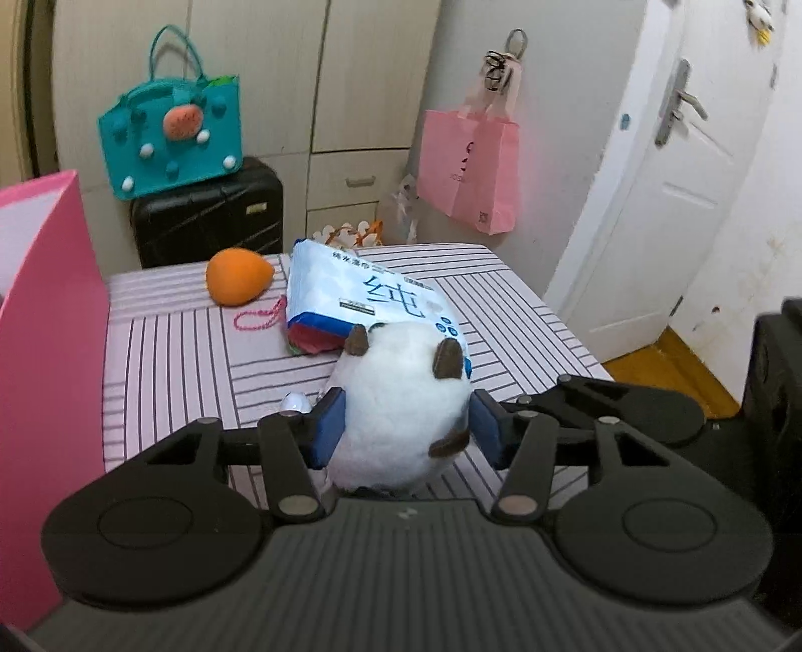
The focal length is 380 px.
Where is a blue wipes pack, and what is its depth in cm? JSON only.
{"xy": [371, 301], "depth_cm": 21.9}
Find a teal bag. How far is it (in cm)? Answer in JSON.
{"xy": [170, 146], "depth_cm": 57.8}
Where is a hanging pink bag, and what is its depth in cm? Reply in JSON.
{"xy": [466, 171], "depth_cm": 84.3}
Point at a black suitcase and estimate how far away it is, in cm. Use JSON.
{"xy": [205, 221], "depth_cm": 68.9}
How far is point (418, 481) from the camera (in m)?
0.14
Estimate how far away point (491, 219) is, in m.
0.80
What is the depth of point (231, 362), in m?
0.21
